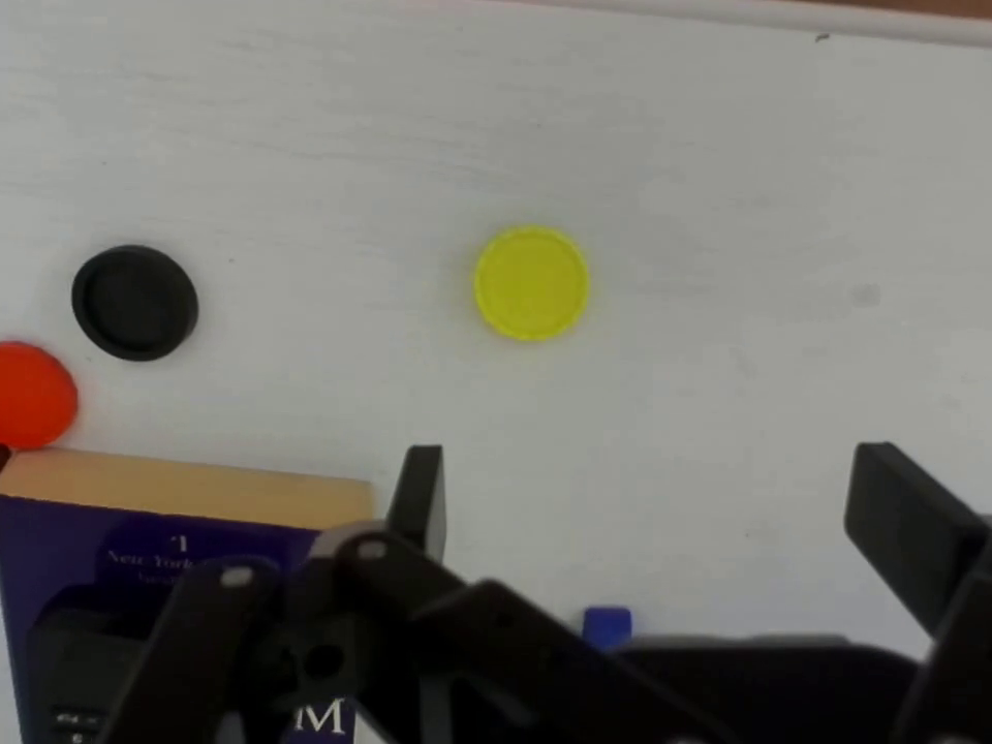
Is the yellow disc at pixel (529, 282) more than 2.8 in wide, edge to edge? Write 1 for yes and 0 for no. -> 0
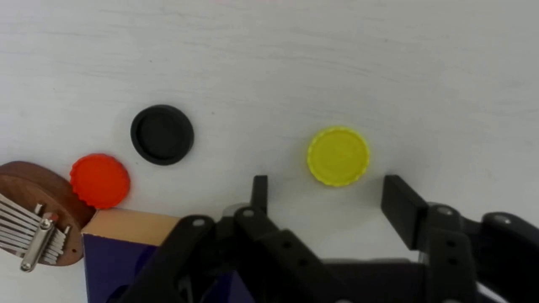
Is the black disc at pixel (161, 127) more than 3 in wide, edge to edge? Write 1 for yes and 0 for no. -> 0
